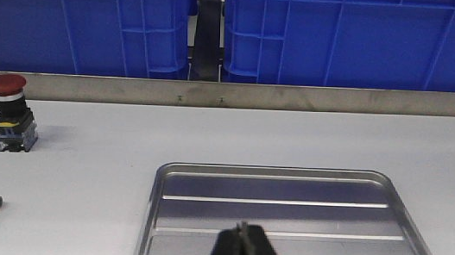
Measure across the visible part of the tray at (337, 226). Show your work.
True size ~ 23.4 cm
Opposite edges: (146, 218), (415, 227)
Size in the image = sqrt((415 - 146)**2 + (227 - 218)**2) = 269 px
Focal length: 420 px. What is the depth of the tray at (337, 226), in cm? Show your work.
Distance = focal length * true size / size in the image = 420 * 23.4 / 269 = 36.5 cm
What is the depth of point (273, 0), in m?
0.502
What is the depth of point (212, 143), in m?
0.497
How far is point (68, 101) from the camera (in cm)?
57.3
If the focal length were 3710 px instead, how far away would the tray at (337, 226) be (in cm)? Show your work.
Distance = focal length * true size / size in the image = 3710 * 23.4 / 269 = 322.7 cm
